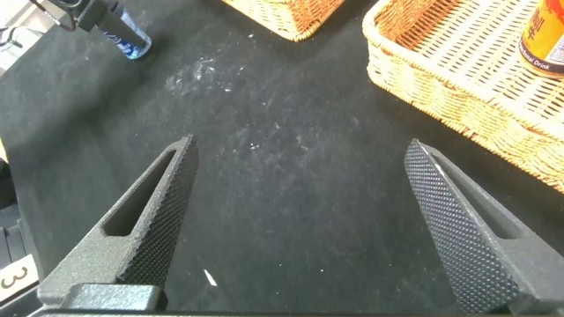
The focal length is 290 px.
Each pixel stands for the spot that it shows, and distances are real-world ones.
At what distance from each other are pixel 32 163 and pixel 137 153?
0.746 ft

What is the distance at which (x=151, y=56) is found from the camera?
18.54 inches

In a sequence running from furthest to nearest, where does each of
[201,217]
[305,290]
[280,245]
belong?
[201,217] → [280,245] → [305,290]

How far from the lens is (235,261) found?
11.53 inches

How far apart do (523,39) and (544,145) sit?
0.112 metres

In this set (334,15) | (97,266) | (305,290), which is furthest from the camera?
(334,15)

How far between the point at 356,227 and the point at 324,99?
14.9 cm

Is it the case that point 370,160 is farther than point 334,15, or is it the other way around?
point 334,15

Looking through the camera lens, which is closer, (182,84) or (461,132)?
(461,132)

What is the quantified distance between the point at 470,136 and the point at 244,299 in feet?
0.856

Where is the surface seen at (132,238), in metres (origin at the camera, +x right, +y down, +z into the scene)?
(-0.040, 0.021, 0.078)

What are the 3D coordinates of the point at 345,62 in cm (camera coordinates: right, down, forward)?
(7.9, -11.8, 33.9)

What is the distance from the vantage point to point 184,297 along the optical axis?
0.296 meters

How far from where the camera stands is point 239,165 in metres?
0.335

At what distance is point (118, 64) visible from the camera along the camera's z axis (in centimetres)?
49.4

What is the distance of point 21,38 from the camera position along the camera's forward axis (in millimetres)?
1670

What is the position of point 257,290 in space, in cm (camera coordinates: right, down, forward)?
(-2.1, 12.4, 27.5)

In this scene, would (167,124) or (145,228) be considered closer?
(145,228)

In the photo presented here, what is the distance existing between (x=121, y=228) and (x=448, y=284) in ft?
0.799

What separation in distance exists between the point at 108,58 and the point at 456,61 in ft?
1.784

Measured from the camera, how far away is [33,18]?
2.041 metres

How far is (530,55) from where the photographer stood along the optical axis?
0.247m

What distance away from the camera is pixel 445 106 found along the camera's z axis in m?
0.252
